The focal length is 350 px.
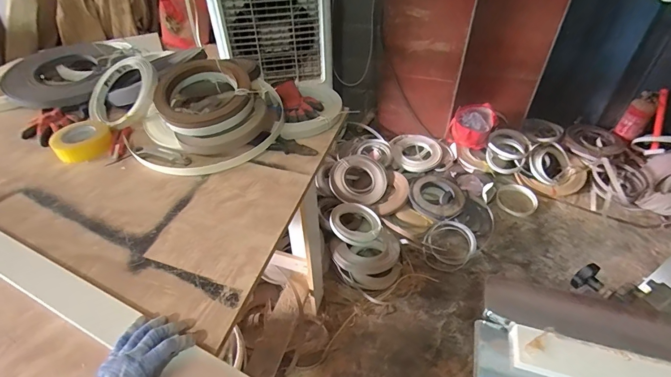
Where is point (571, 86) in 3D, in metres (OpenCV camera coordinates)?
(1.402, -0.606, 2.100)

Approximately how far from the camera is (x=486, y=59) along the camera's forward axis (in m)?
1.994

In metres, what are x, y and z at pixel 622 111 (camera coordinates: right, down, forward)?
(1.645, -0.443, 2.025)

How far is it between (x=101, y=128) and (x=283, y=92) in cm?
56.3

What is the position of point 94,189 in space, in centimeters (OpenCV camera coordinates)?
(-59.9, 0.2, 87.8)

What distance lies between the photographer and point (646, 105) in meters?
1.920

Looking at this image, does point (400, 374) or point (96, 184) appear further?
point (400, 374)

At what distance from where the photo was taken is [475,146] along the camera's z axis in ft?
6.744

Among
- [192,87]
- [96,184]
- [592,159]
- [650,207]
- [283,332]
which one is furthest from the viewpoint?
[592,159]

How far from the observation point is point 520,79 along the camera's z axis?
2.069m

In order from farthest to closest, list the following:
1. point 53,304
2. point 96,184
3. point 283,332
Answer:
point 283,332, point 96,184, point 53,304

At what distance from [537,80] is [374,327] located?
1640mm

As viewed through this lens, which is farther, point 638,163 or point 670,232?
point 638,163

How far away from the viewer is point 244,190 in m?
0.799

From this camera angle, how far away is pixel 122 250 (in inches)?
27.40

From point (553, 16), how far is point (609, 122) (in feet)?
2.406

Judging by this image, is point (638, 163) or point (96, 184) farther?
point (638, 163)

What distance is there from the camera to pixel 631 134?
6.485ft

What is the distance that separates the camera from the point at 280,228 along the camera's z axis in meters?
0.698

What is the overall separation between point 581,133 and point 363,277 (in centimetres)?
155.2

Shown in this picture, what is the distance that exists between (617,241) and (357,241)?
3.945 ft

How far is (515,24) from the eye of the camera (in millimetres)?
1908

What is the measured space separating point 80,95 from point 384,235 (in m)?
1.370
